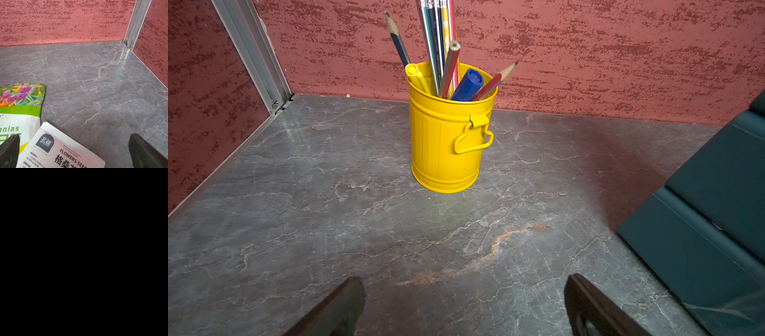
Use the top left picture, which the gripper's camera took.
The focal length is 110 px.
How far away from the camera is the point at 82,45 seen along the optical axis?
410 millimetres

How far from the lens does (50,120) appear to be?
0.212 meters

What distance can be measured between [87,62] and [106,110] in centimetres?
15.5

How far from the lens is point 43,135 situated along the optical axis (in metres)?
0.187

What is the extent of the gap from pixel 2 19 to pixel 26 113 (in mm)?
326

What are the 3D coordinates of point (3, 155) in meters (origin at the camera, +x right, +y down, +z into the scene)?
(-0.054, 0.044, 0.074)

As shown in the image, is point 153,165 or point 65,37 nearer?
point 153,165

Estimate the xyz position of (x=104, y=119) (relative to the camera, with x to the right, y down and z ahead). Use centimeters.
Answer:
(3.8, 6.1, 22.5)

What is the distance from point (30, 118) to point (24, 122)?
1.2 centimetres

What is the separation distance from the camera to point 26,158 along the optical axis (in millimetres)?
164

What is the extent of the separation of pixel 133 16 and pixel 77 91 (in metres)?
0.359

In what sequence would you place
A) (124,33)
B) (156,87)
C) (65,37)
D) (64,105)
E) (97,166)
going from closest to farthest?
1. (97,166)
2. (64,105)
3. (156,87)
4. (65,37)
5. (124,33)

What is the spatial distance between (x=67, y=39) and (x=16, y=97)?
0.293 metres

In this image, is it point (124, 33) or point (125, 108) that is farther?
point (124, 33)

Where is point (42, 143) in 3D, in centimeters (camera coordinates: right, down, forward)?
(-6.5, 8.6, 17.8)

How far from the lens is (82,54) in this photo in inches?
14.43

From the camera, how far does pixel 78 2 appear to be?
0.365m

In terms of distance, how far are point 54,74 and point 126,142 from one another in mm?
206

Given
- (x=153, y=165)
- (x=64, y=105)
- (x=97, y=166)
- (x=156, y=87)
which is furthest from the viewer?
(x=156, y=87)

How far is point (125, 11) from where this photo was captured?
420 mm

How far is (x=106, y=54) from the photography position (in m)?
0.379

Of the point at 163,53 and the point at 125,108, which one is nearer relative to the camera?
the point at 125,108

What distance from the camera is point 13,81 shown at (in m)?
0.269
